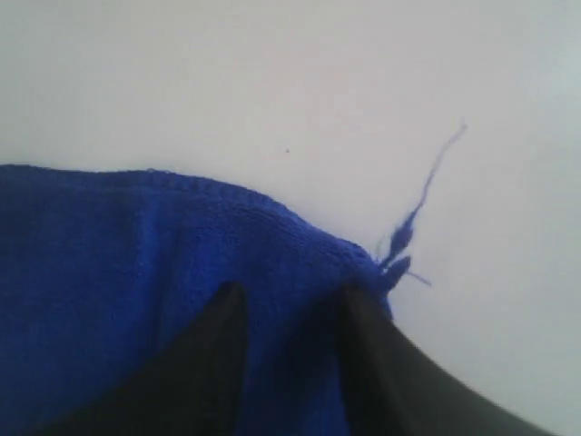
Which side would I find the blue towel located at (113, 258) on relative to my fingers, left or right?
left
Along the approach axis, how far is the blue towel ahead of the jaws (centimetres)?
~2.0 cm
